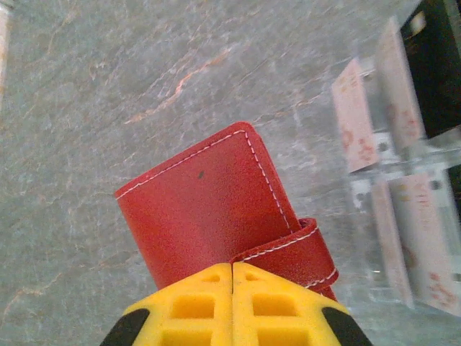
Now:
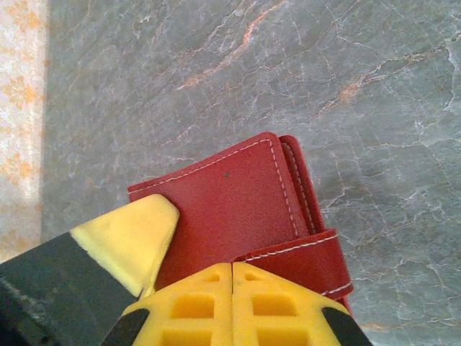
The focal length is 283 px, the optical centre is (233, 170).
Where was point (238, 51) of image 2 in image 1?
[171, 99]
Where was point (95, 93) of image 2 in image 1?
[51, 121]
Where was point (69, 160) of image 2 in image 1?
[21, 179]
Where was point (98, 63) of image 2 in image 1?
[55, 95]
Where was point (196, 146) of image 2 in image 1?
[138, 168]
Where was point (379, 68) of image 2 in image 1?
[259, 119]
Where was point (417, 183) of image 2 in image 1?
hidden
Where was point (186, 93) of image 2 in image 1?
[132, 126]
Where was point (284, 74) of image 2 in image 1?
[202, 118]
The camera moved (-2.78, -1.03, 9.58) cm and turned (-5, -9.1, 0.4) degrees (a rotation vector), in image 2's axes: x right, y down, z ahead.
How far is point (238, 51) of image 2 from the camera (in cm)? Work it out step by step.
In image 1: (171, 99)
Lens distortion: small
With the camera's turn undone = (171, 99) rotated by (5, 9.1, -0.4) degrees = (215, 74)
Disparity in x = 215 − 238 = -23 px
Pixels from centre = 215 − 233 = -18 px
Depth = (focal length × move right − pixels from centre × move ahead) ÷ disparity = (283 × (-2.78) − (-18) × 9.58) ÷ (-23) = (-786.74 − (-172.44)) ÷ (-23) = -614.3 ÷ (-23) = 26.7 cm
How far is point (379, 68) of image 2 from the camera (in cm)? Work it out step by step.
In image 1: (259, 119)
Lens distortion: small
With the camera's turn undone = (259, 119) rotated by (5, 9.1, -0.4) degrees = (306, 91)
Disparity in x = 306 − 379 = -73 px
Pixels from centre = 306 − 233 = 73 px
Depth = (focal length × move right − pixels from centre × move ahead) ÷ disparity = (283 × (-2.78) − 73 × 9.58) ÷ (-73) = (-786.74 − 699.34) ÷ (-73) = -1486.08 ÷ (-73) = 20.4 cm
